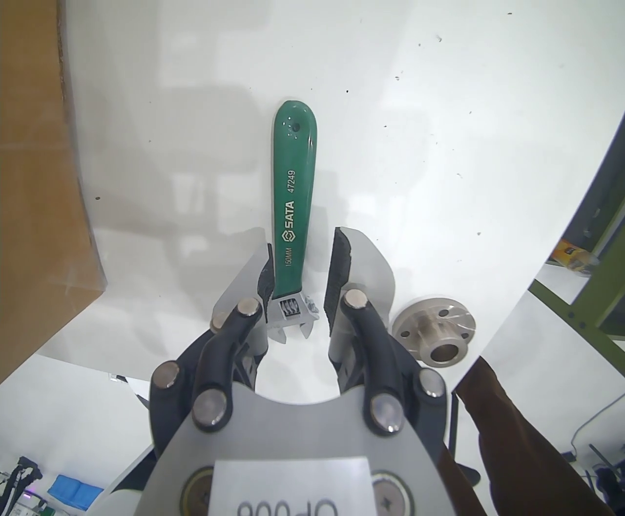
### I'm wondering how far pixel (x=198, y=253) is from the green-handled adjustable wrench seen at (x=293, y=194). Measure in mm. Number only.
78

### Estimate depth: the round metal flange seen at (x=435, y=336). Measure in mm. Number only.
152

### From the camera's point of view, which is nearer: pixel (x=47, y=195) or pixel (x=469, y=50)?
pixel (x=469, y=50)

### Camera distance of pixel (x=198, y=253)? Measure in mm. Number only.
155

### Could you estimate how far the green-handled adjustable wrench seen at (x=293, y=194) is from the camera? Measure in mm. Number only.
122

